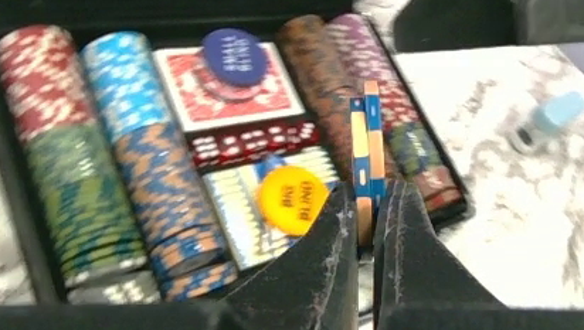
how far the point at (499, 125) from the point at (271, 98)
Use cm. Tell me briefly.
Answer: Between the point at (499, 125) and the point at (271, 98), the distance is 25.6 cm.
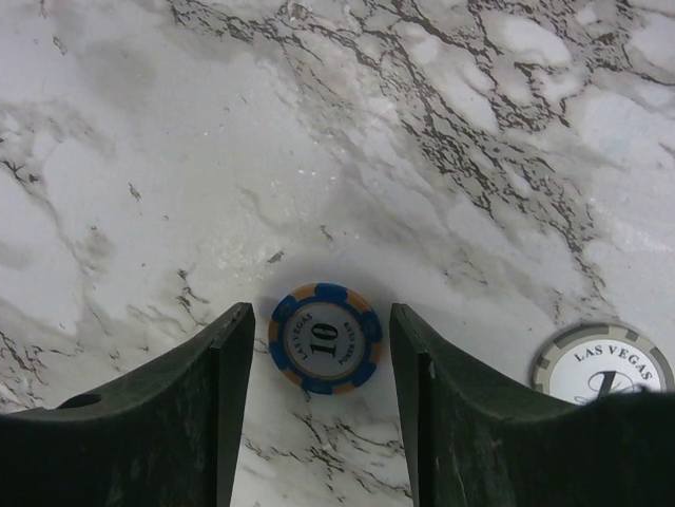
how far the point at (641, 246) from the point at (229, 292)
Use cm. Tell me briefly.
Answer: Between the point at (641, 246) and the point at (229, 292), the distance is 13.2 cm.
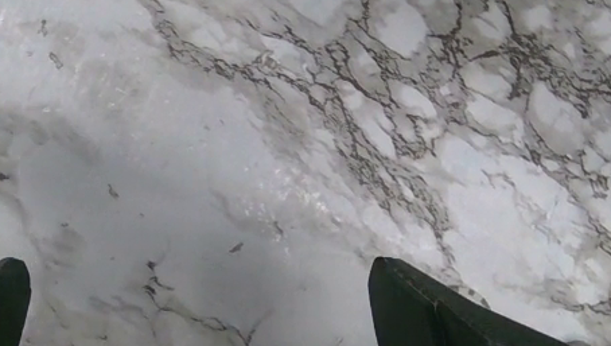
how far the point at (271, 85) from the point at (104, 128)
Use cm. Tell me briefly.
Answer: Between the point at (271, 85) and the point at (104, 128), the distance is 6.9 cm.
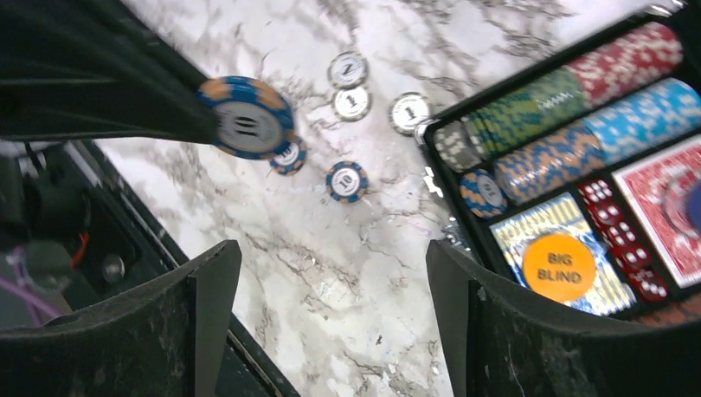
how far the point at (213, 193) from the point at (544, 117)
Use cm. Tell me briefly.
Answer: Between the point at (213, 193) and the point at (544, 117), the distance is 32.1 cm.
